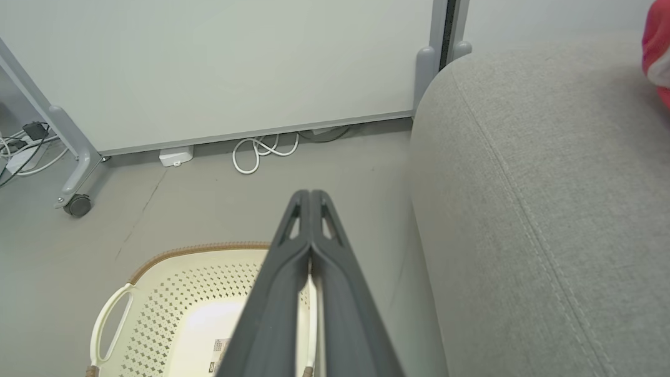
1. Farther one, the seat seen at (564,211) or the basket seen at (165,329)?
the basket
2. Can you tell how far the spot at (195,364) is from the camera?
49 centimeters
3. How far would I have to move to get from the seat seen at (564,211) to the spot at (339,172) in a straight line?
59 centimeters
